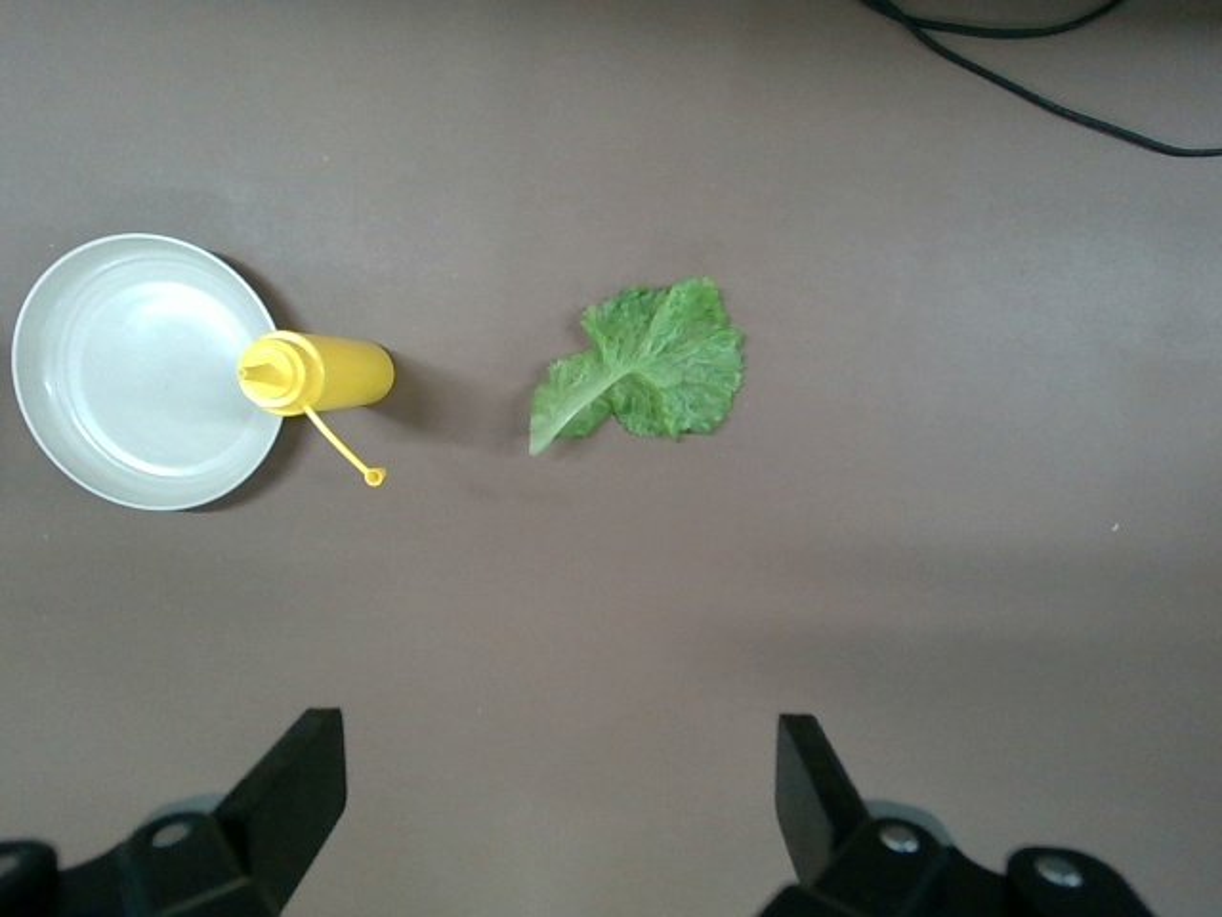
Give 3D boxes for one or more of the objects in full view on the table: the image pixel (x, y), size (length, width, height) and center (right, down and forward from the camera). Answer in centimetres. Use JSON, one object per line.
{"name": "yellow squeeze bottle", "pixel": [285, 373], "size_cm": [9.8, 3.9, 16.3], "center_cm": [-17.2, -2.9, 47.4]}
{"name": "green lettuce leaf", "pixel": [661, 362], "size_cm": [15.3, 11.0, 3.8], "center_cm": [1.8, -6.8, 52.9]}

